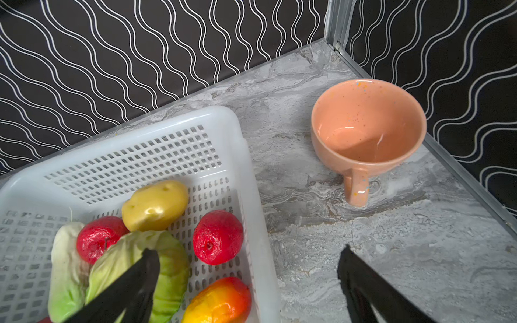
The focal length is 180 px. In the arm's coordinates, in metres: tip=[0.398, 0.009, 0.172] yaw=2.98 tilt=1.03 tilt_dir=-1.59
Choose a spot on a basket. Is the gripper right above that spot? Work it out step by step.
Basket: at (112, 149)
Where the gripper would land: (263, 263)
Gap right in the image: about -0.185 m
Gap up in the image: about 0.120 m
Image right, in the arm's axes = (cos(yaw), sin(yaw)) = (cos(2.98), sin(2.98)) = (-0.987, 0.161)
Image up, in the arm's axes = (-sin(yaw), cos(yaw)) = (-0.161, -0.987)
Move = gap right * image right + gap up * image up = -0.185 * (-0.987, 0.161) + 0.120 * (-0.161, -0.987) = (0.163, -0.148) m
Target = tip + move = (0.398, 0.009) + (0.163, -0.148) = (0.561, -0.139) m
Length of the move = sqrt(0.163^2 + (-0.148)^2) = 0.220 m
Lined up (within 0.02 m)? 0.220 >= 0.02, so no
